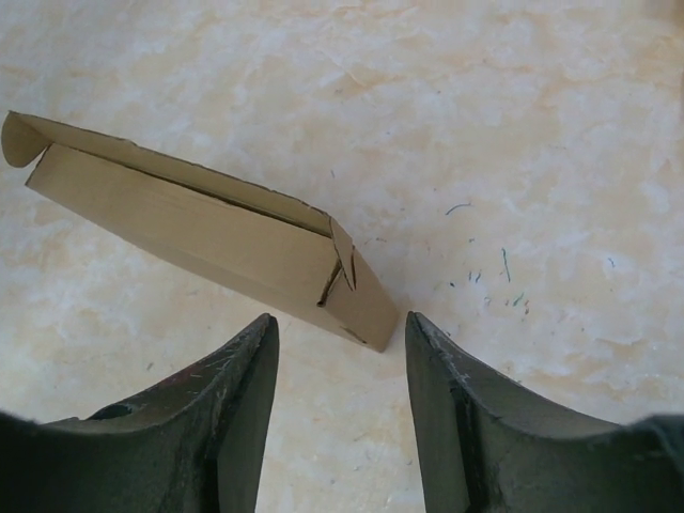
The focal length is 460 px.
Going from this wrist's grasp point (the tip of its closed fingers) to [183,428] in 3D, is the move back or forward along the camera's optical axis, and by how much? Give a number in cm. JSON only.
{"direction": "back", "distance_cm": 8.3}

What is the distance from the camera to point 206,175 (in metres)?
0.211

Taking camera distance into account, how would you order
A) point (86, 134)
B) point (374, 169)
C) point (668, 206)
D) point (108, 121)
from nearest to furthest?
point (86, 134)
point (668, 206)
point (374, 169)
point (108, 121)

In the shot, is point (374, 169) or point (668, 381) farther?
point (374, 169)

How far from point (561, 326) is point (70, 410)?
1.190ft

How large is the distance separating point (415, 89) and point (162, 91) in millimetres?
251

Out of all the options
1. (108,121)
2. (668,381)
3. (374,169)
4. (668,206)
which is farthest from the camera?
(108,121)

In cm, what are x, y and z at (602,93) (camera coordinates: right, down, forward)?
(19.7, -12.3, 34.2)

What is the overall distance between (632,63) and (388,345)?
28.4cm

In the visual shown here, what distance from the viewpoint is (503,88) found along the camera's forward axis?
36.5 centimetres

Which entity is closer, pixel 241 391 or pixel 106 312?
pixel 241 391

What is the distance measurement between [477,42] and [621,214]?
0.189 m

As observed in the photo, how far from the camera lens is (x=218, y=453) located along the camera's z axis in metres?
0.079

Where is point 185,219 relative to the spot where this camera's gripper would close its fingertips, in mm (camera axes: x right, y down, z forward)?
(-75, -39, 76)

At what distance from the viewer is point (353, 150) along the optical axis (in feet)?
1.241

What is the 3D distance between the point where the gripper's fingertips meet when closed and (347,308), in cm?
6.5

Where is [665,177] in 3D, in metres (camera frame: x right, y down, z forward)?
(0.221, -0.054, 0.307)

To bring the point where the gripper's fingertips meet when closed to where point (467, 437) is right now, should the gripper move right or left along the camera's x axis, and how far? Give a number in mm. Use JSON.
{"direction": "right", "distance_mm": 20}

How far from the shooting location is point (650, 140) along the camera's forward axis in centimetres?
31.9

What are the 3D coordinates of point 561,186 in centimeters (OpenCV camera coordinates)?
(15.6, -5.0, 32.3)

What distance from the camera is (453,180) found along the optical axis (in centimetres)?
34.6

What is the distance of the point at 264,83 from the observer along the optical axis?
0.430 meters

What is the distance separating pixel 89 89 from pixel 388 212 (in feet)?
1.186

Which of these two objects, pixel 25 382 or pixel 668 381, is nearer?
pixel 668 381

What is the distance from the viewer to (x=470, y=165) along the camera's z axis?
1.138 feet

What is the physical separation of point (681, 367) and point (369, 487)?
0.200m

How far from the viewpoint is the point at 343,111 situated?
396 millimetres
